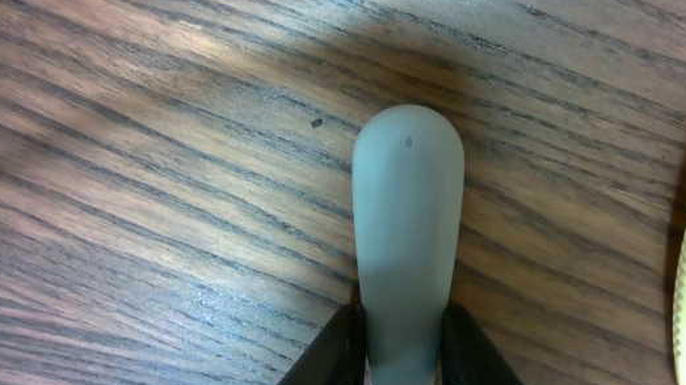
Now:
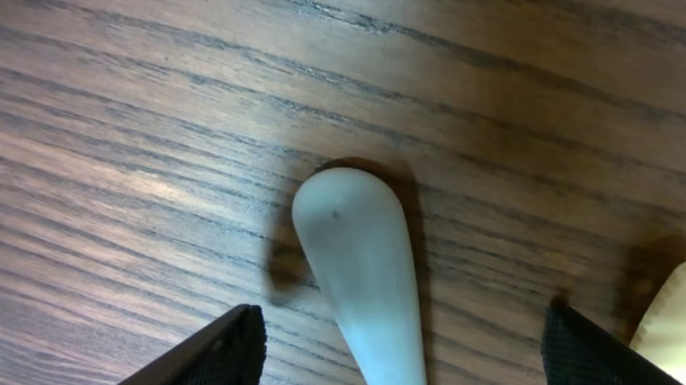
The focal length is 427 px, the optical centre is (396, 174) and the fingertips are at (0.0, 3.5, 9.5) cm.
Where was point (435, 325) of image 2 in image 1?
[481, 222]
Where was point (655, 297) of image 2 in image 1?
out of view
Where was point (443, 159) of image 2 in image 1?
[503, 8]
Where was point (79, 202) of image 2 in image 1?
[99, 61]
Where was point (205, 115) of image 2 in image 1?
out of view
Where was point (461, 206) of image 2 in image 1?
[516, 64]
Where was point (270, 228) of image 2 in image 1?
[315, 93]
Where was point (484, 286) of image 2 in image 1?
[535, 165]
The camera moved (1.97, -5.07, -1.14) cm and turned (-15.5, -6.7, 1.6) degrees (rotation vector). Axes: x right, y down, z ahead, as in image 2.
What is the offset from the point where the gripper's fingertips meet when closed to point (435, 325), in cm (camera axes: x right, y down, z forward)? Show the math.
In image 1: (481, 222)
Lens distortion: small
With the camera's turn undone = (481, 222) rotated by (15.5, 6.7, -1.6) degrees = (535, 102)
Disparity in y = 102 - 325 = -223 px
Pixels from centre = 102 - 174 = -72 px
Depth = (focal length * move down - pixels from centre * move ahead) / disparity = (427 * (-5.07) - (-72) * (-1.14)) / (-223) = (-2164.89 - 82.08) / (-223) = -2246.97 / (-223) = 10.1 cm
Right of the camera = (x - centre x) * depth / focal length = (435 - 396) * 10.1 / 427 = 0.9 cm
Down from the camera = (y - centre y) * depth / focal length = (325 - 174) * 10.1 / 427 = 3.6 cm
From the fingertips = (right, down, depth) - fingertips = (0.9, 3.6, 10.1) - (0.0, 3.5, 9.5) = (0.9, 0.1, 0.6) cm
Between the fingers? yes
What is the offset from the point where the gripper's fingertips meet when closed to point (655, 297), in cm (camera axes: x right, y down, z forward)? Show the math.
In image 1: out of view, so can't triangulate
Depth by eye ≈ 8.2 cm
Right of the camera = (x - centre x) * depth / focal length = (655 - 396) * 8.2 / 427 = 5.0 cm
Down from the camera = (y - centre y) * depth / focal length = (297 - 174) * 8.2 / 427 = 2.4 cm
From the fingertips = (right, down, depth) - fingertips = (5.0, 2.4, 8.2) - (0.0, 3.5, 9.5) = (5.0, -1.1, -1.3) cm
Between the fingers? no
